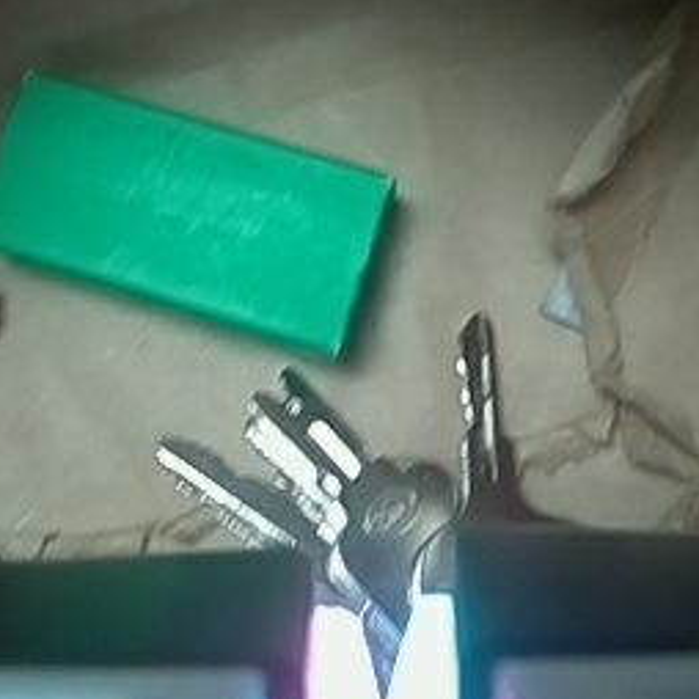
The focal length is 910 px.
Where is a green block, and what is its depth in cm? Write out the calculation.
Position in the image: (224, 224)
Opposite edges: (154, 299), (209, 126)
Size in pixels = √((209 − 154)² + (299 − 126)²) = 182 px
True size ≈ 2.8 cm
Depth = focal length × true size / size in pixels = 910 × 2.8 / 182 = 14.0 cm
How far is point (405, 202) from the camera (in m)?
0.151
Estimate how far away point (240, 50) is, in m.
0.153
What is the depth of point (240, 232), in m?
0.136
